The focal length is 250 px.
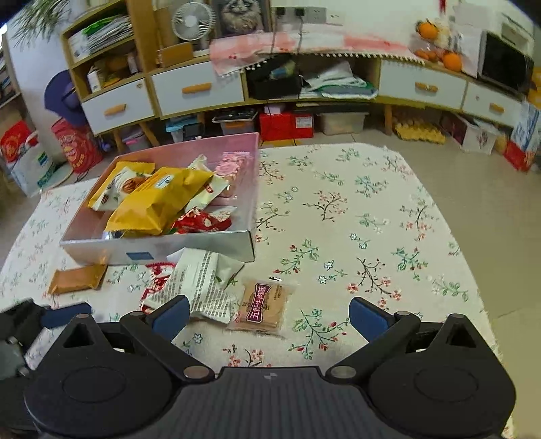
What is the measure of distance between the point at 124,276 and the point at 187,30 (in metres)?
1.04

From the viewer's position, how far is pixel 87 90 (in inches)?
30.87

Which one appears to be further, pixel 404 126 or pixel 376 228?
pixel 404 126

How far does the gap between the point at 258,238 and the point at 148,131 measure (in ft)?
3.45

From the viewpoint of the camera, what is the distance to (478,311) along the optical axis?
0.605 ft

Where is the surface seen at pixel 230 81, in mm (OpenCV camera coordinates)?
(-161, -612, 833)

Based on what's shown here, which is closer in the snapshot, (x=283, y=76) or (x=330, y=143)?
(x=283, y=76)

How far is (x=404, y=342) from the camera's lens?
0.07m

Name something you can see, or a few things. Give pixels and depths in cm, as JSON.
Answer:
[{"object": "cabinet", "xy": [304, 88], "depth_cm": 87.2}, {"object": "box", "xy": [190, 243], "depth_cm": 22.8}]

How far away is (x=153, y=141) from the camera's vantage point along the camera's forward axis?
1.05 m

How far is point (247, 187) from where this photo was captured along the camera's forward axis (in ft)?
1.06

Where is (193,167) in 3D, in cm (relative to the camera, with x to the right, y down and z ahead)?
(-9.9, -9.0, 29.8)

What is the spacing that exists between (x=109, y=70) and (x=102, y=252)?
1.15 metres

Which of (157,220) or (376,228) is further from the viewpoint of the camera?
(376,228)

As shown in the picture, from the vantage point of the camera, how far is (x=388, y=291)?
21.9 centimetres

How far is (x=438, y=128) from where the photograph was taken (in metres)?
1.08

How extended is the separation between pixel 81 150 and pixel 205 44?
86.4cm

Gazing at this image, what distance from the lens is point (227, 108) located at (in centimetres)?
96.7
